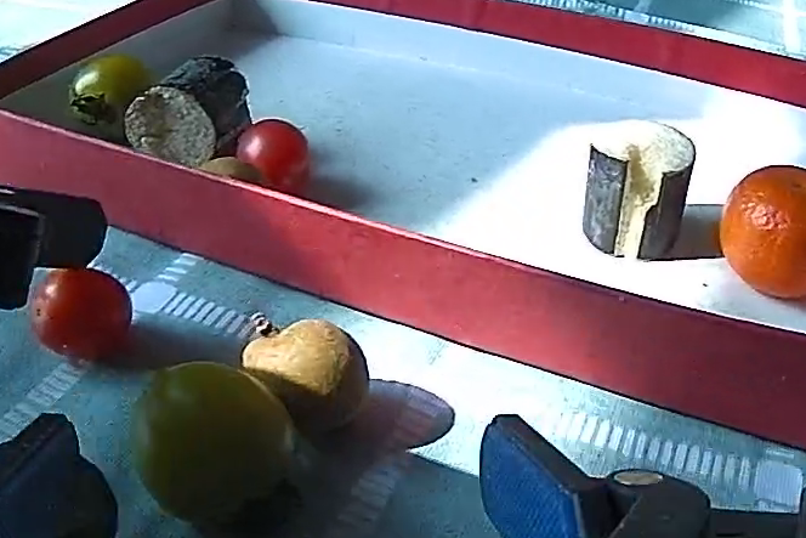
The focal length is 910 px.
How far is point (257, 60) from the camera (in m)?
0.418
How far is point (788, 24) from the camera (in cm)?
47.9
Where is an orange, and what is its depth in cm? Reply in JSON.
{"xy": [784, 219], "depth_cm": 23.6}
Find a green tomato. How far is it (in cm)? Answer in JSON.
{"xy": [211, 432], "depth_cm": 18.2}
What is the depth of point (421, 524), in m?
0.191
